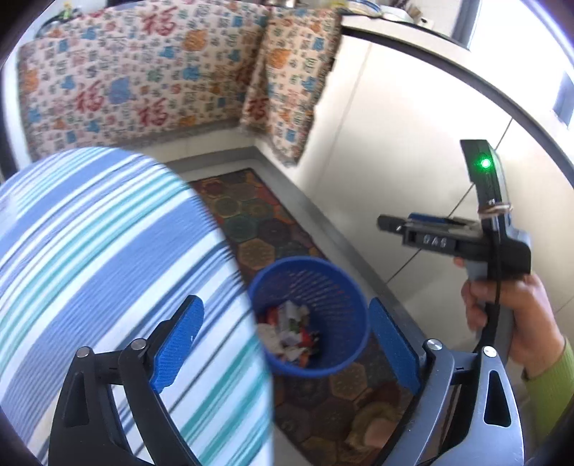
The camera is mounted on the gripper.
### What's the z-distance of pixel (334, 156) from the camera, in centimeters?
64.1 cm

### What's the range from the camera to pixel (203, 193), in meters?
0.870 m

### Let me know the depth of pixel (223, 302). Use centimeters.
16.4 cm

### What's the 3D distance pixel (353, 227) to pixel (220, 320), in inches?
23.4 in

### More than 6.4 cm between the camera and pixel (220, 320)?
yep

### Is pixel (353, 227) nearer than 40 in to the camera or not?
yep

